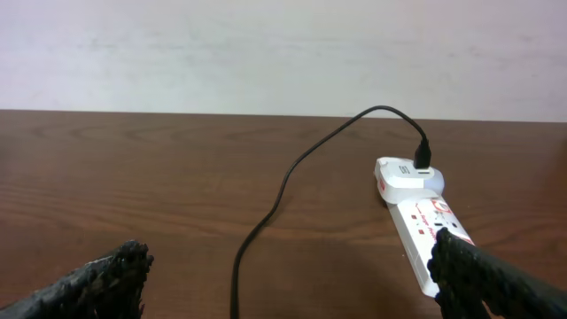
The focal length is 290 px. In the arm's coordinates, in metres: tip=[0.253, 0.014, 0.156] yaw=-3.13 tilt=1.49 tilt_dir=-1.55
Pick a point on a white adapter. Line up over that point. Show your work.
White adapter: at (410, 186)
Where the gripper would land: below the image
Offset right in the image ≈ 0.143 m
Offset up in the image ≈ 0.204 m
Image right, in the arm's axes = (cos(yaw), sin(yaw)) = (cos(-3.13), sin(-3.13)) = (-1.000, -0.012)
Image up, in the arm's axes = (-sin(yaw), cos(yaw)) = (0.012, -1.000)
Move = offset right · image right + offset up · image up = 0.143 · (-1.000, -0.012) + 0.204 · (0.012, -1.000) = (-0.141, -0.206) m
Goal = tip + move = (0.253, 0.014) + (-0.141, -0.206) = (0.112, -0.192) m
Distance to move = √((-0.141)² + (-0.206)²) = 0.250 m
Lined up already (within 0.02 m)? 0.250 ≥ 0.02, so no
